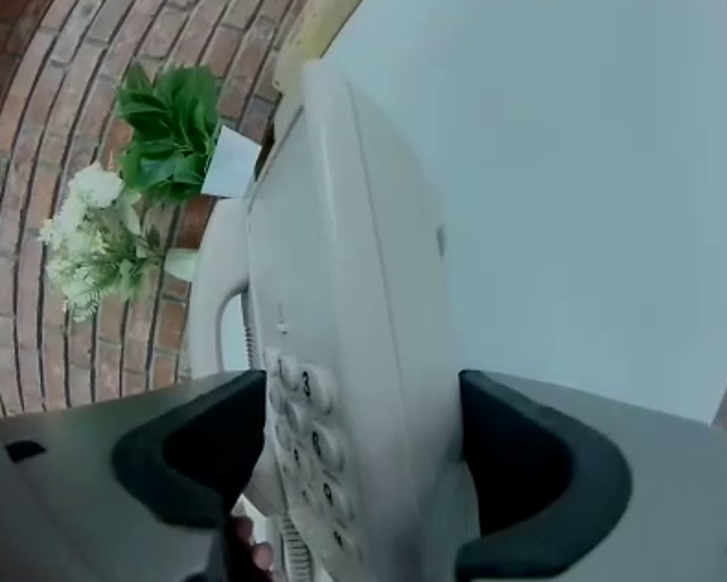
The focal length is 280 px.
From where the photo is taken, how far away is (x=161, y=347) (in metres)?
0.510

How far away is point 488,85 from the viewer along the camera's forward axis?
0.357ft

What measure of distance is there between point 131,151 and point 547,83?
434 millimetres

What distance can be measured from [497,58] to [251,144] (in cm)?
35.7

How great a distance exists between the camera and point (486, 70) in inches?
4.30

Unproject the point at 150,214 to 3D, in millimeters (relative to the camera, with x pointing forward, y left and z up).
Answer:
(426, 399, 127)

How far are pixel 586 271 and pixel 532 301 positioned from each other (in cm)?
2.1

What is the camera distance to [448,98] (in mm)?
130

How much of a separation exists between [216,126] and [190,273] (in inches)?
9.45

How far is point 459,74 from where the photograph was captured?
4.86 inches

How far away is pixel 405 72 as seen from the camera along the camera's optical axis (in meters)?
0.162

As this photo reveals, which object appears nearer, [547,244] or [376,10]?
[547,244]

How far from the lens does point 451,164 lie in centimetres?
12.7

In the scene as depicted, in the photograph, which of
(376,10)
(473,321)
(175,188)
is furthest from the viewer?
(175,188)

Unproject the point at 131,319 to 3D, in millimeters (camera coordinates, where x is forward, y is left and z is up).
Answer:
(463, 457, -75)

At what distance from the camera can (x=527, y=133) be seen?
94 millimetres

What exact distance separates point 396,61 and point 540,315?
8.34 inches

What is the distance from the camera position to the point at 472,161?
11.7 cm

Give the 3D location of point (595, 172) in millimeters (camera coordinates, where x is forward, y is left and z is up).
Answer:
(74, -82, 38)

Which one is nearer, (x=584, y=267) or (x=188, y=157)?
(x=584, y=267)

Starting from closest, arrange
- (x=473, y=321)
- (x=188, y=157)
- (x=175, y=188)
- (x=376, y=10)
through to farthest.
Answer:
1. (x=473, y=321)
2. (x=376, y=10)
3. (x=188, y=157)
4. (x=175, y=188)

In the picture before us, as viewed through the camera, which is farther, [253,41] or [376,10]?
[253,41]

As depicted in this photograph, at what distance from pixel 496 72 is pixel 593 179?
7.9cm
